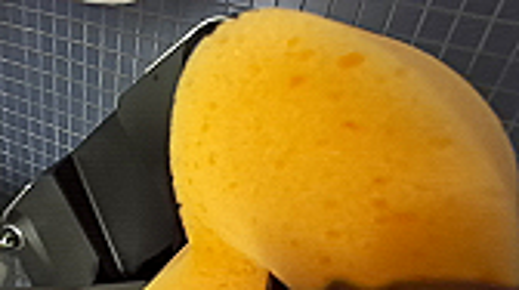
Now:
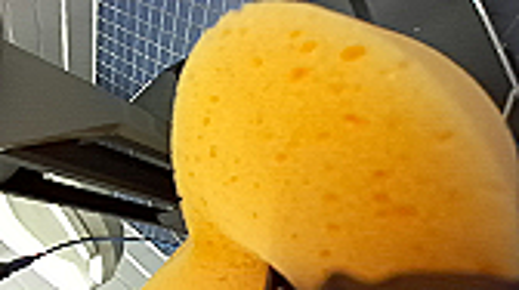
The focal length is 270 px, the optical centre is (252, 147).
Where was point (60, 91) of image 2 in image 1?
out of view
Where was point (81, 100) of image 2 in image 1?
out of view
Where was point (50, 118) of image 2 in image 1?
out of view
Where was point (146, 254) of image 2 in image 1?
out of view
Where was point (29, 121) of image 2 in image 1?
out of view
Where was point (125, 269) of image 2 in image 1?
out of view
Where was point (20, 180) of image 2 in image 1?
out of view
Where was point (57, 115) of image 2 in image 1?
out of view
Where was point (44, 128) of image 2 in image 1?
out of view
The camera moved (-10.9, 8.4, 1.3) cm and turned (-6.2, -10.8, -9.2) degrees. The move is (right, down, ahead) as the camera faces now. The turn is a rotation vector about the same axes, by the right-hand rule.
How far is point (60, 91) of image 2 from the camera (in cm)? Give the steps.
In image 1: out of view, so can't triangulate
Depth ~ 19.8 cm
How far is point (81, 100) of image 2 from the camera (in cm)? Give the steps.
In image 1: out of view, so can't triangulate
Depth ~ 20.4 cm
